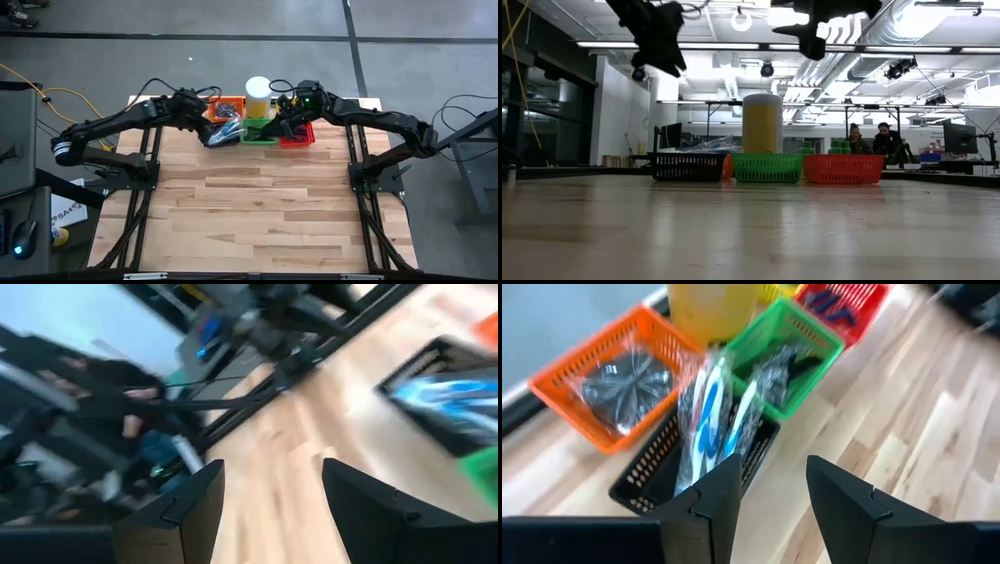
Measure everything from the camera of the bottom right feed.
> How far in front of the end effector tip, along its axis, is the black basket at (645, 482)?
Approx. 146 mm.
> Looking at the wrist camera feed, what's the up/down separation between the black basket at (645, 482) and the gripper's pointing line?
Down 99 mm.
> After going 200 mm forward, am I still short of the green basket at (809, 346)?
Yes.
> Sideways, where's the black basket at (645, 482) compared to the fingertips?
Left 130 mm.
